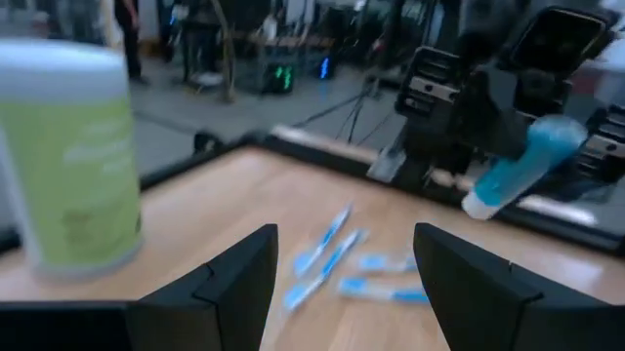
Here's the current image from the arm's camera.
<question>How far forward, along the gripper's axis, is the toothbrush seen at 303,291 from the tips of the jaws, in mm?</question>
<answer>Approx. 190 mm.</answer>
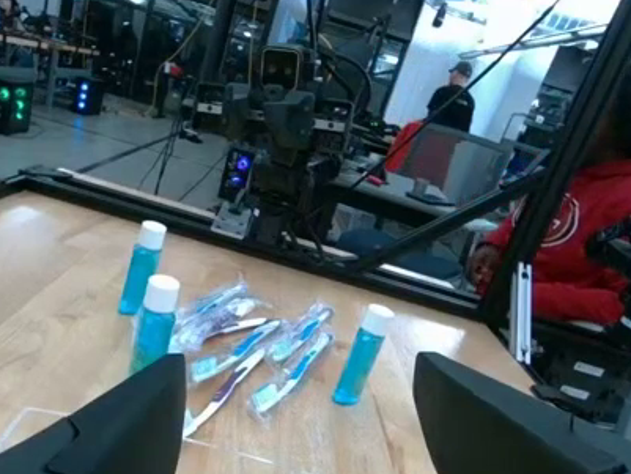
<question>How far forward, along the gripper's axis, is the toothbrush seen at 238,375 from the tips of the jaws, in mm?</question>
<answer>Approx. 293 mm.</answer>
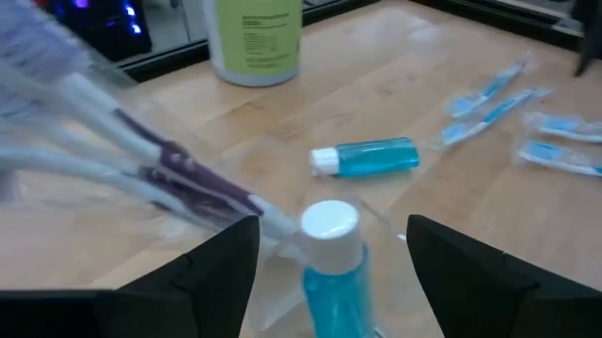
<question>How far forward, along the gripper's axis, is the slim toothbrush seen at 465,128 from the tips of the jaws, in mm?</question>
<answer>Approx. 213 mm.</answer>
